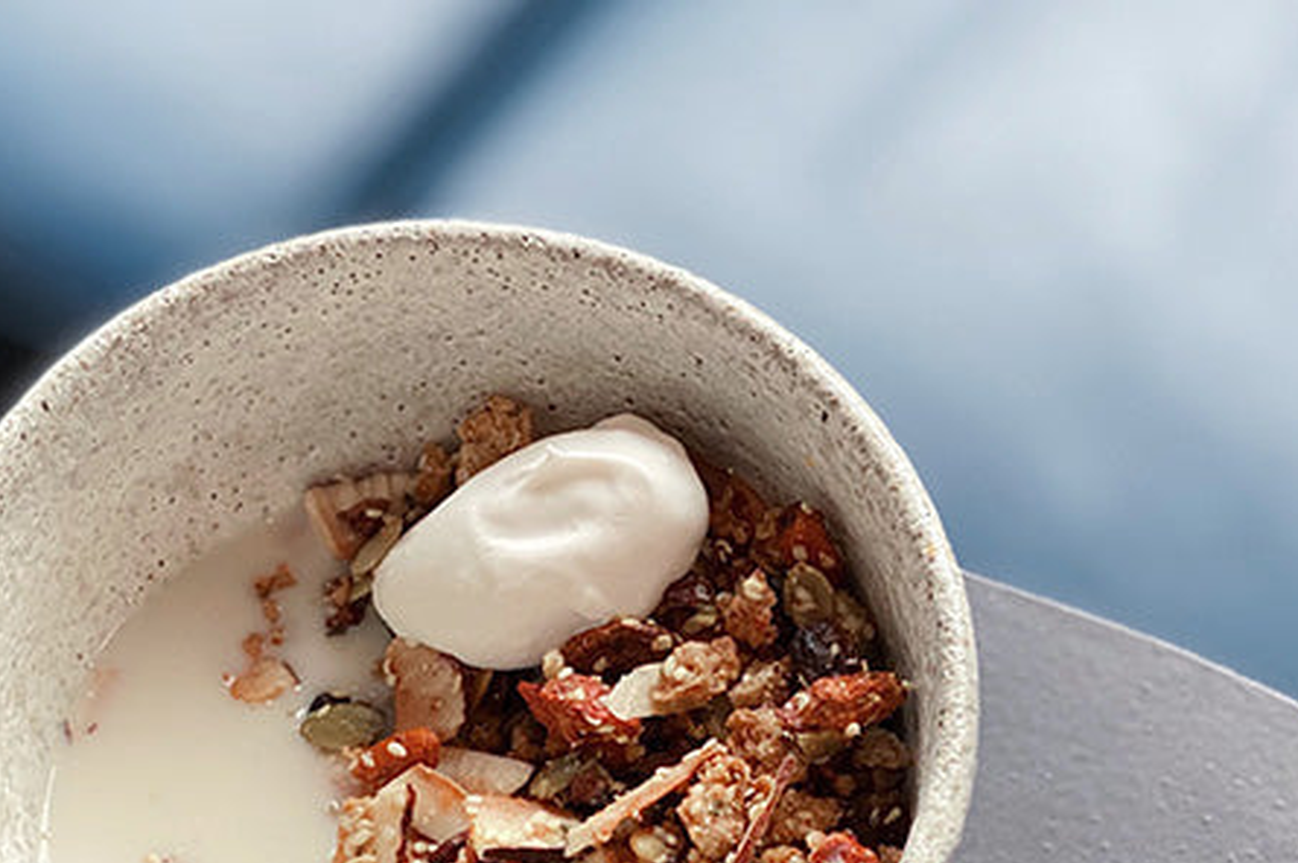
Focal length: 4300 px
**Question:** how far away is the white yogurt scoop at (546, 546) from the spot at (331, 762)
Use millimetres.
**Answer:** I get 40 millimetres.

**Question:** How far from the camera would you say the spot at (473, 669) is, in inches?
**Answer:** Maybe 22.3 inches.

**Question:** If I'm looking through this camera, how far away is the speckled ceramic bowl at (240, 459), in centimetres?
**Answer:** I'd say 58.2 centimetres.

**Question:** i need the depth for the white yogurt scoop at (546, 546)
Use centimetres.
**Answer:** It's roughly 55.9 centimetres from the lens.

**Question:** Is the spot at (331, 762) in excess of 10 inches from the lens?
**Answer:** Yes

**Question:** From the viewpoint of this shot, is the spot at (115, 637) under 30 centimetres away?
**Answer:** No

